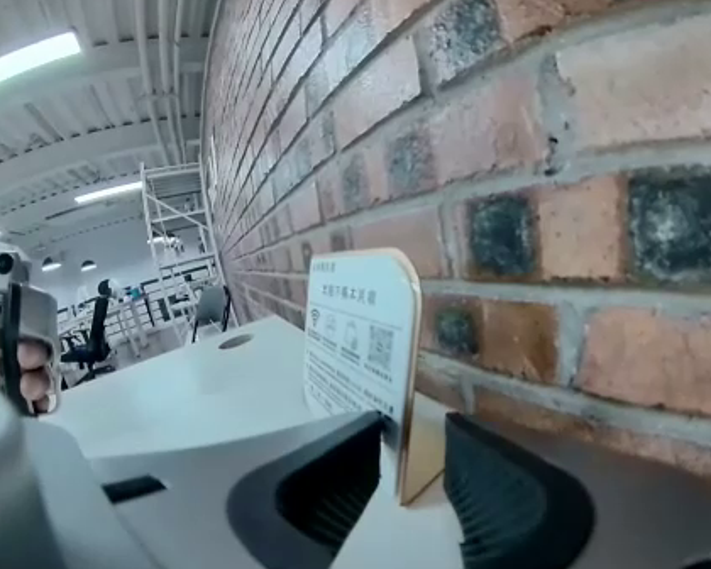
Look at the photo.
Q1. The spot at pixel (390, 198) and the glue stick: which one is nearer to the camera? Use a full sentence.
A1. I can't spot any glue stick.

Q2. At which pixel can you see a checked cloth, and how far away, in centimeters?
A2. I don't see a checked cloth.

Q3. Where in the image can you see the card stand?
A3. (359, 336)

